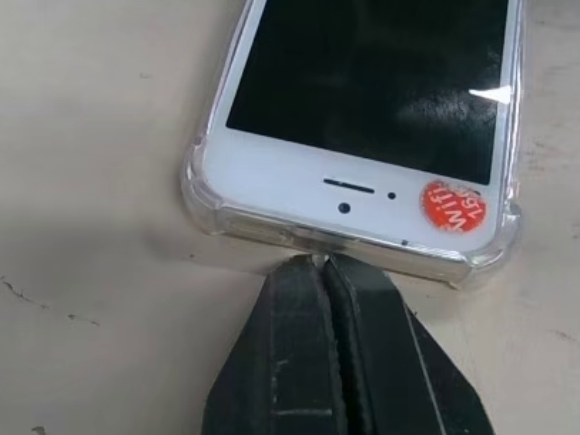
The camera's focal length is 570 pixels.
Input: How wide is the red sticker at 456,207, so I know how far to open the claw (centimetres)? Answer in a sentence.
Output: My estimate is 1.2 centimetres.
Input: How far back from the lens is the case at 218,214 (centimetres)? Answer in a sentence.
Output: The case at 218,214 sits about 10.4 centimetres away.
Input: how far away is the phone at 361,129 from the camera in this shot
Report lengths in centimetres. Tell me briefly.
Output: Looks like 11.0 centimetres.
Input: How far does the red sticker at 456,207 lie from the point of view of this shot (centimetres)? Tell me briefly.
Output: Around 10.4 centimetres.
